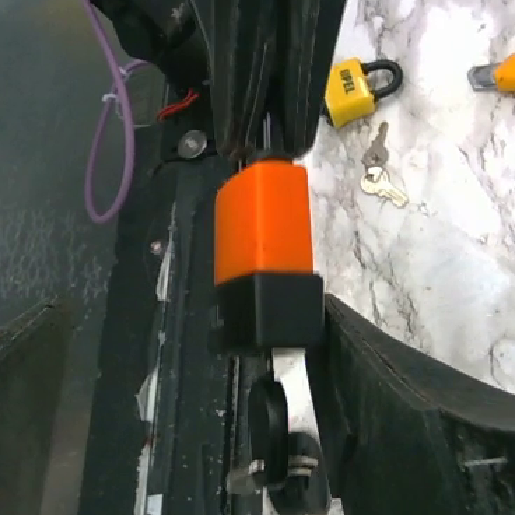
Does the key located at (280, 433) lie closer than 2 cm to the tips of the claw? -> no
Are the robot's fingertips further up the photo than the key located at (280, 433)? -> yes
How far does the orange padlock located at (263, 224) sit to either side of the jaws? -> right 1.7 cm
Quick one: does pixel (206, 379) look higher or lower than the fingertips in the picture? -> lower
